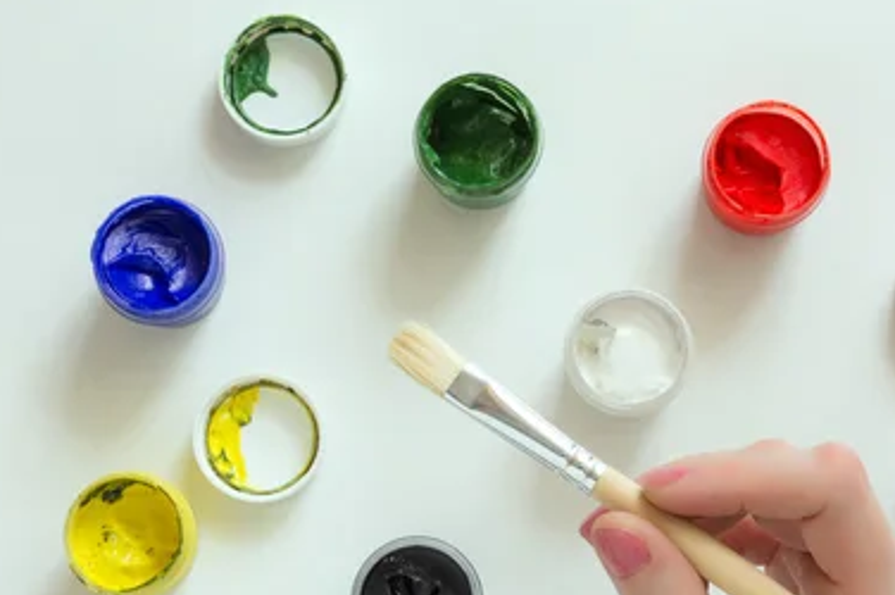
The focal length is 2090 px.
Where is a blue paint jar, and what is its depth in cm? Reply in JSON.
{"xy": [158, 262], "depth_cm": 54.6}
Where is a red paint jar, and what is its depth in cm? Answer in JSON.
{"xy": [765, 167], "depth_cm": 55.4}
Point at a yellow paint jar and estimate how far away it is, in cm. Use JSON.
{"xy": [129, 536], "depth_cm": 54.4}
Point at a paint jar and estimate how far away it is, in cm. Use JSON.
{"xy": [479, 141], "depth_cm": 55.2}
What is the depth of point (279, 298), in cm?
54.8
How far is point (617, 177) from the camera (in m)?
0.55
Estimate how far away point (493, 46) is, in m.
0.55
